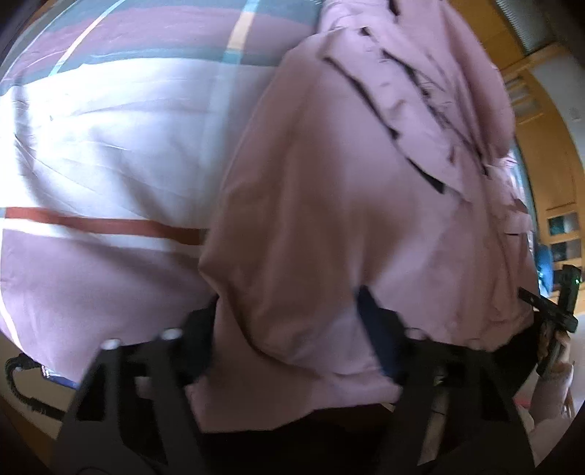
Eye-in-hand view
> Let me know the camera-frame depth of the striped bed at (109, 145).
Approximately 9.7 cm.
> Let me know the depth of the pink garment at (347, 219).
Approximately 11.7 cm.
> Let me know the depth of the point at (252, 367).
Approximately 9.2 cm.
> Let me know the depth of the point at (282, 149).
Approximately 11.4 cm.
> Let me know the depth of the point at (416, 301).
Approximately 13.7 cm.
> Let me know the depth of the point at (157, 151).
Approximately 10.9 cm.
